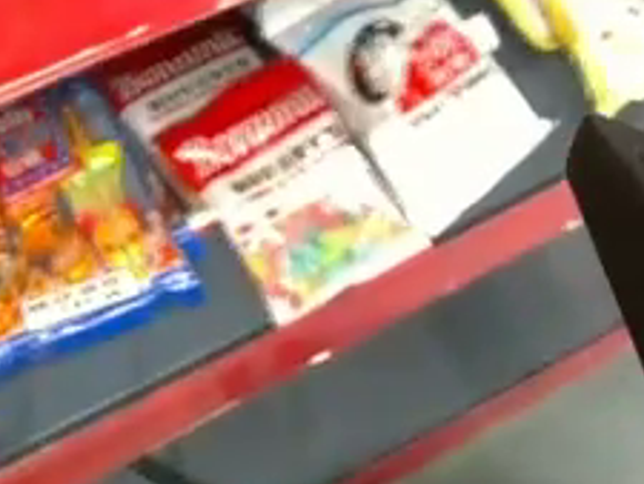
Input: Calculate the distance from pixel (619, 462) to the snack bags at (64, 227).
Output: Between pixel (619, 462) and the snack bags at (64, 227), the distance is 79.7 centimeters.
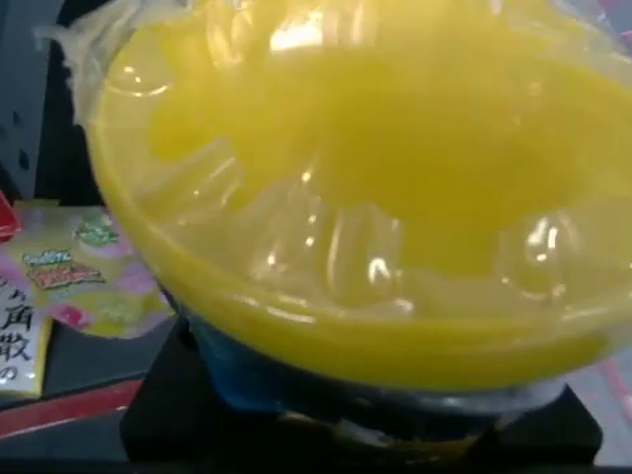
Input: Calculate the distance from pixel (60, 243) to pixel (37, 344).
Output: Between pixel (60, 243) and pixel (37, 344), the distance is 18.7 centimeters.
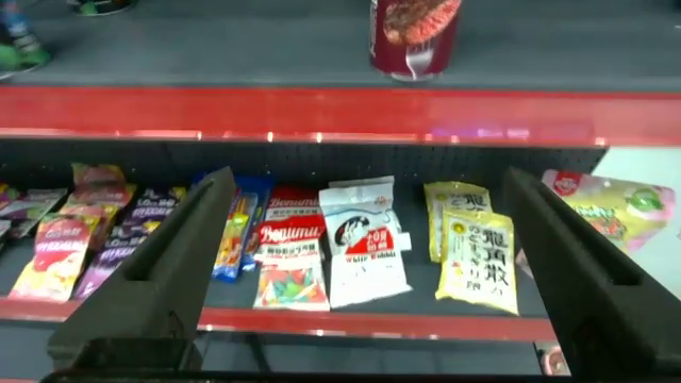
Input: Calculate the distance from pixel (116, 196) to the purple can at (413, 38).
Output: Between pixel (116, 196) and the purple can at (413, 38), the distance is 74.0 centimeters.
